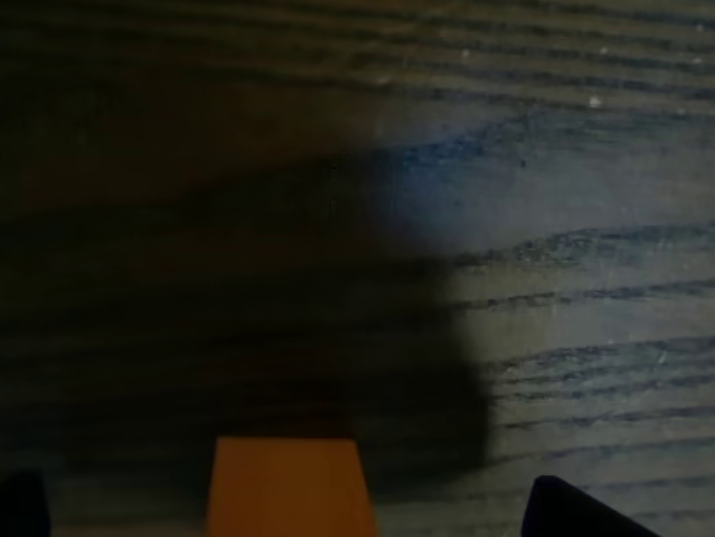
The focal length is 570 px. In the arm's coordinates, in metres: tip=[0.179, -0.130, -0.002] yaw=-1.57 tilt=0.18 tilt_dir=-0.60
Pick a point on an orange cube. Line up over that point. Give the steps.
Orange cube: at (289, 520)
Where the gripper would land: (279, 510)
Gap right in the image: about 0.001 m
Gap up in the image: about 0.005 m
Image right, in the arm's axes = (cos(yaw), sin(yaw)) = (cos(-1.57), sin(-1.57)) = (0.001, -1.000)
Image up, in the arm's axes = (-sin(yaw), cos(yaw)) = (1.000, 0.001)
Move = gap right * image right + gap up * image up = 0.001 * (0.001, -1.000) + 0.005 * (1.000, 0.001) = (0.005, -0.001) m
Goal = tip + move = (0.179, -0.130) + (0.005, -0.001) = (0.184, -0.131) m
Distance to move = sqrt(0.005^2 + (-0.001)^2) = 0.005 m
Lined up before moving (within 0.02 m)? 0.005 < 0.02, so yes
